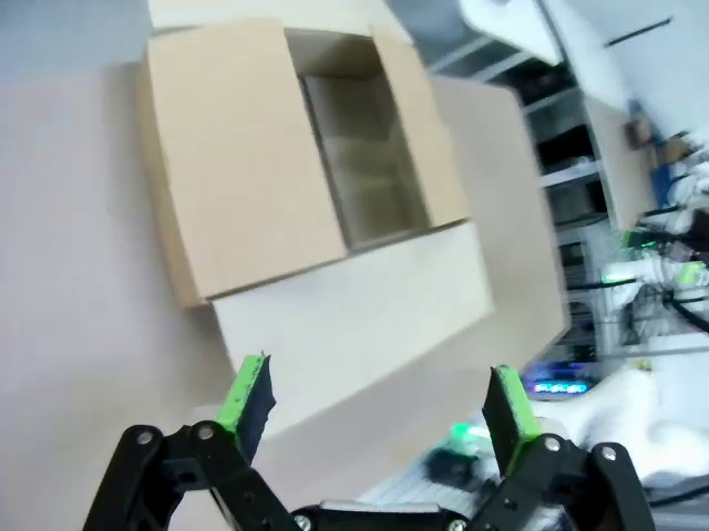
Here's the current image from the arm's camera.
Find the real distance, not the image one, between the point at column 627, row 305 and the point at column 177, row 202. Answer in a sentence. From the point at column 627, row 305 to the point at column 177, row 202 it is 78.2 inches.
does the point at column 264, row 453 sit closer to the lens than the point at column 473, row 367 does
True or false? true
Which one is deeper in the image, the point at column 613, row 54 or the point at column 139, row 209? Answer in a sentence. Between the point at column 613, row 54 and the point at column 139, row 209, the one that lies farther from the camera is the point at column 613, row 54.
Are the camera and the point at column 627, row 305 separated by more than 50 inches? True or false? true
